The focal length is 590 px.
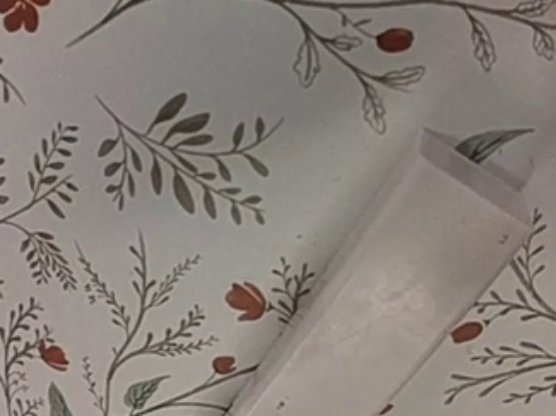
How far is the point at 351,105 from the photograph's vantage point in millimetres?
133

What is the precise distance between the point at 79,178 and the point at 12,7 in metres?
0.05

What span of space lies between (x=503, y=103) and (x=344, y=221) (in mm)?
48

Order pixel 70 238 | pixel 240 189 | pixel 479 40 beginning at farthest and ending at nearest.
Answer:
pixel 70 238, pixel 240 189, pixel 479 40

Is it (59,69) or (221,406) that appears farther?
(221,406)

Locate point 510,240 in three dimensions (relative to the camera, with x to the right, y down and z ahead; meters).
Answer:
(0.046, 0.007, 0.111)

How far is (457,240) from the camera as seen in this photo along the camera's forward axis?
0.373 feet

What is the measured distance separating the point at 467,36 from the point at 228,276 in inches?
3.46

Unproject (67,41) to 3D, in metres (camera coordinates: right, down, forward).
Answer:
(-0.058, -0.043, 0.147)

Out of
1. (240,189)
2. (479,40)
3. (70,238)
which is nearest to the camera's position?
(479,40)

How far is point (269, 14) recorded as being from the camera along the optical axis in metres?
0.13

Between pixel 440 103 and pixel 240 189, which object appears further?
pixel 240 189

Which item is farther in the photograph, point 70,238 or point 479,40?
point 70,238

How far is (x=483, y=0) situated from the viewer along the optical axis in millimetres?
117

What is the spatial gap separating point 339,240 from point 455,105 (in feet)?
0.15

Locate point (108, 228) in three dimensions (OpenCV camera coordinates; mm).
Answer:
(-49, 6, 164)

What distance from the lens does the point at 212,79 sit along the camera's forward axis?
140 millimetres

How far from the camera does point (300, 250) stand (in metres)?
0.15

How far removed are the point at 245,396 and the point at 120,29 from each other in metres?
0.10

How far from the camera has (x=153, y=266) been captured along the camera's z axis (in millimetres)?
165

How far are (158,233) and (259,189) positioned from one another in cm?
3.3

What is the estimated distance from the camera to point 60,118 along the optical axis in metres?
0.16

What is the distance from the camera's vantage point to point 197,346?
0.561ft
